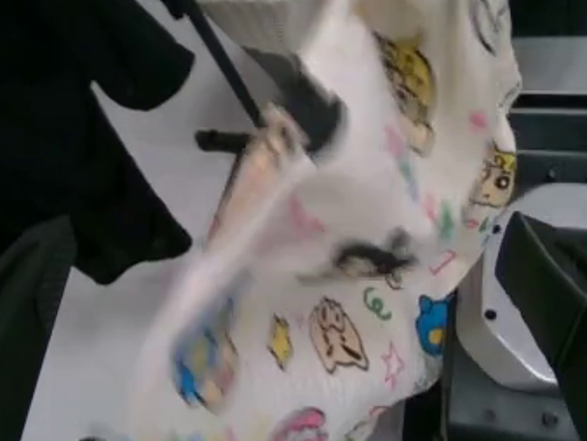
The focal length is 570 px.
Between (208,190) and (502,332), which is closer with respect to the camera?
(502,332)

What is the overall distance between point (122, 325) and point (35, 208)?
62.4cm

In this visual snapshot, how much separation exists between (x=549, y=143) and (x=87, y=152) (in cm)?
45.1

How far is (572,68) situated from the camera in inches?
17.26

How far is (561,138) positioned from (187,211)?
977mm

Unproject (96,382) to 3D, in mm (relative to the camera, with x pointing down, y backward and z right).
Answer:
(352, -1179, -427)

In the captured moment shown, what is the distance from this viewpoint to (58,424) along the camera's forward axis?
116.0 centimetres

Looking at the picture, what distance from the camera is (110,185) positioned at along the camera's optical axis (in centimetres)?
66.9

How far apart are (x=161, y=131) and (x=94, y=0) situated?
1014 millimetres

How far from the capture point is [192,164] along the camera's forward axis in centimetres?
135.6

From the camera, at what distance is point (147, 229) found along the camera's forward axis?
0.786m

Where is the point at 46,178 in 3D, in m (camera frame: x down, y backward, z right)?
(-0.047, -0.612, -0.277)

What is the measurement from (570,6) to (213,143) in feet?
3.170

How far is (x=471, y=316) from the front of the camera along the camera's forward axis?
388mm

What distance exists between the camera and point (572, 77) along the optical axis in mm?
434

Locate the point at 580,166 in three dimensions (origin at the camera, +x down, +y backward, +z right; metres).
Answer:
(-0.039, -0.430, 0.208)

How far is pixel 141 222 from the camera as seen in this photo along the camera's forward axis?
768 mm

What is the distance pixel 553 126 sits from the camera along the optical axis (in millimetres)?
433

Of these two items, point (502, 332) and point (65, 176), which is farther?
point (65, 176)

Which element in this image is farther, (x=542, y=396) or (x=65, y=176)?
(x=65, y=176)

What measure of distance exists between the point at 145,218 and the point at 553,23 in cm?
53.0

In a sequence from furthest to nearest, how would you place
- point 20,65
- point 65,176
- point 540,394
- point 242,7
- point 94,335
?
point 94,335 > point 242,7 > point 65,176 > point 20,65 > point 540,394

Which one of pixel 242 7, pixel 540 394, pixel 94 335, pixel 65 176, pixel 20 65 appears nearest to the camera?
pixel 540 394
